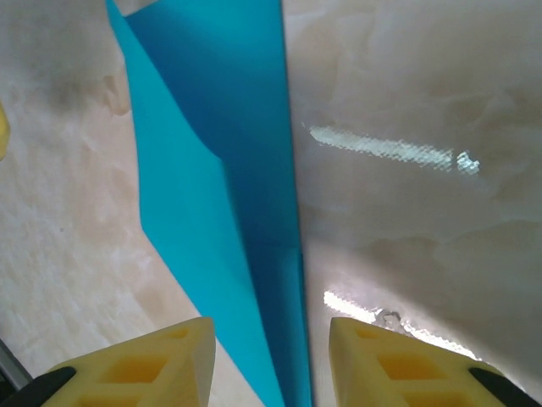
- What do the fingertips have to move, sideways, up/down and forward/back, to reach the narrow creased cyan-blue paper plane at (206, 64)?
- Left: 1.1 inches / up: 2.6 inches / forward: 3.1 inches
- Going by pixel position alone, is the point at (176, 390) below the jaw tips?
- Yes
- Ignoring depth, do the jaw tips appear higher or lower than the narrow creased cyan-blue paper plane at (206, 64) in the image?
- Lower
